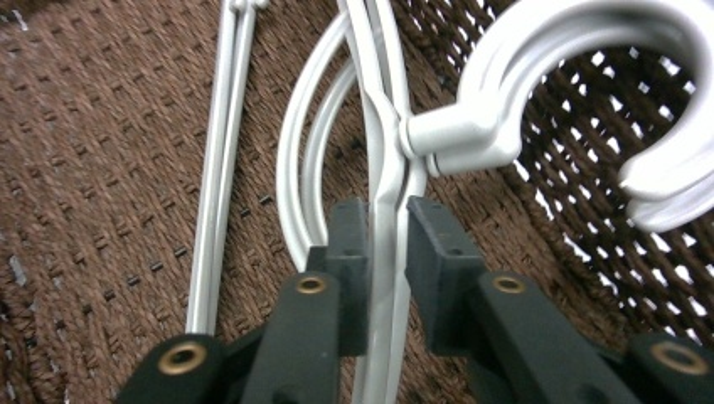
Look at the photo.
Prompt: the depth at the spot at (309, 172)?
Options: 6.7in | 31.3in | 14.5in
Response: 6.7in

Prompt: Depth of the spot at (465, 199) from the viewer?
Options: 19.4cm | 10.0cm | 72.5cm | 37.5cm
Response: 19.4cm

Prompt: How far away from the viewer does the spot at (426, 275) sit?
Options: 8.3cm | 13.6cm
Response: 8.3cm

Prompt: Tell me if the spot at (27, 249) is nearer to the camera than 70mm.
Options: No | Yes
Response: No

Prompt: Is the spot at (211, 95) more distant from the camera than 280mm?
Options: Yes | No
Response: No

